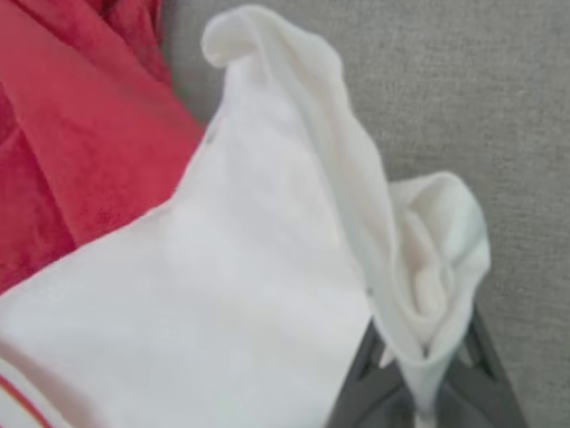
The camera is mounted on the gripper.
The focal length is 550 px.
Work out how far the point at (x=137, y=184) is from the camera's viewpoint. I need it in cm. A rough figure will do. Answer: Roughly 17 centimetres from the viewpoint.
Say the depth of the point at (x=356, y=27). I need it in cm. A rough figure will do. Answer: I'd estimate 21 centimetres.
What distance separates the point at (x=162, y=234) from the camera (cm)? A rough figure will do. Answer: That's 14 centimetres.
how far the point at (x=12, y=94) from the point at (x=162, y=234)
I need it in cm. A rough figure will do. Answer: I'd say 9 centimetres.
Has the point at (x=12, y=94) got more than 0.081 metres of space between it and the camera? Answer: Yes.
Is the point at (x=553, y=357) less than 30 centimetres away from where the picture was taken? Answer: Yes.
